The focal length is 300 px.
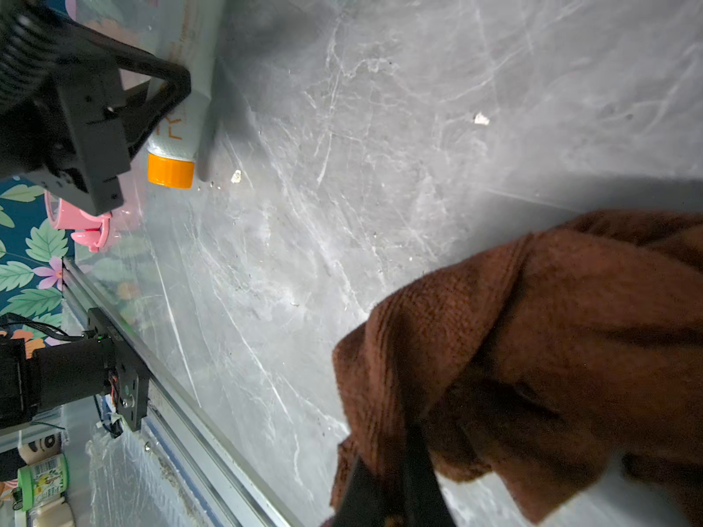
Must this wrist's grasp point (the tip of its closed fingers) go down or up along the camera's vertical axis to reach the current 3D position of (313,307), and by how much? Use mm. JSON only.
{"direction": "up", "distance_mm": 25}

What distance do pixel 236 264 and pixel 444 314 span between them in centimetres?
18.6

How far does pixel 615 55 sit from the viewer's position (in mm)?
83

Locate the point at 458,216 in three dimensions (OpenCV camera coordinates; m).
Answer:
(0.045, -0.018, 0.118)

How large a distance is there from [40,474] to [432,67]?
37.55 inches

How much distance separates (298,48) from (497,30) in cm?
11.5

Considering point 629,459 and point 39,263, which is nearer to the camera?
point 629,459

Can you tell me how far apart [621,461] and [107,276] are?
1.832 ft

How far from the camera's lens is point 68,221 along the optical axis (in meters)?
0.430

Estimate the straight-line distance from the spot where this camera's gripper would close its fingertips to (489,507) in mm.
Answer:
67

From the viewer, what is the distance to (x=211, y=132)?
24.4 centimetres

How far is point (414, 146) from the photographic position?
129 millimetres

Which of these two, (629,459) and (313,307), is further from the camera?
(313,307)

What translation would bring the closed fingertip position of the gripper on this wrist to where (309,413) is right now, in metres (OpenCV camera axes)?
(-0.035, 0.036, 0.089)

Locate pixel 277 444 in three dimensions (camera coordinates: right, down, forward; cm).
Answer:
(-4.8, 11.4, 20.7)

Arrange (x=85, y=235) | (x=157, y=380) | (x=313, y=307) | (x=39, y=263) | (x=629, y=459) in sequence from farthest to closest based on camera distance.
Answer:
(x=39, y=263) → (x=85, y=235) → (x=157, y=380) → (x=313, y=307) → (x=629, y=459)

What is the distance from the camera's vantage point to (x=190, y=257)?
0.914ft

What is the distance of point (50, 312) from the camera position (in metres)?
0.639

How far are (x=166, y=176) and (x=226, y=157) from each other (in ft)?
0.143

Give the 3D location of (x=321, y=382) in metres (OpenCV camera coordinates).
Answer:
(-0.016, 0.065, 0.176)

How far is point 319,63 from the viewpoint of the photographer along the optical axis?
16.4 cm

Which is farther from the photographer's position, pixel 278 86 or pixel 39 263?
pixel 39 263

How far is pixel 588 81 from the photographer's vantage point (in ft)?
0.287

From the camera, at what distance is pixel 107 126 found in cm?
15.4

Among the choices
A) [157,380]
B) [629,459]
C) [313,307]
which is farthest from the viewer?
[157,380]

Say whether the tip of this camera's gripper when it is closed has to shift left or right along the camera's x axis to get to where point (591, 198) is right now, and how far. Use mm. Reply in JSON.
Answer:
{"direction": "right", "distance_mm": 68}
